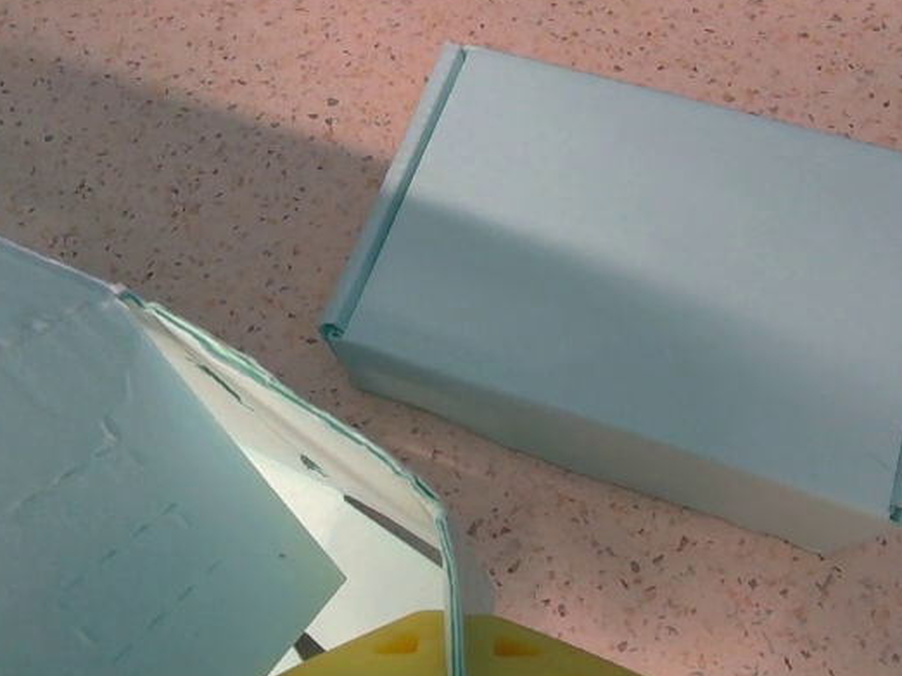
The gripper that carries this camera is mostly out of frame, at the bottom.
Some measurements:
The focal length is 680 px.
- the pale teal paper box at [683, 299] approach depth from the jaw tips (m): 0.099
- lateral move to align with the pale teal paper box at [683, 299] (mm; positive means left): -58
